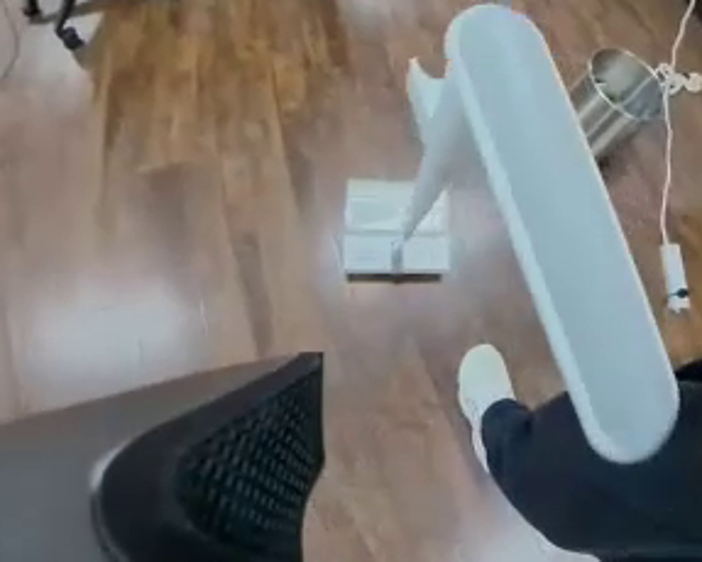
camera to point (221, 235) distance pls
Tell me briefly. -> Close to 92.0 cm.
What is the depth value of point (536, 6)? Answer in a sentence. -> I'd estimate 100.4 cm.
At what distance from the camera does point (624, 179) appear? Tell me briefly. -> Roughly 87.6 cm from the viewpoint.
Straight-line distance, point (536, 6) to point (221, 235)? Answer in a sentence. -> They're about 130.4 cm apart.
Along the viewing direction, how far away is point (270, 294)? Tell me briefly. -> About 88.9 cm from the camera.
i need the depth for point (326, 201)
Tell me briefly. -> Looks like 91.8 cm.
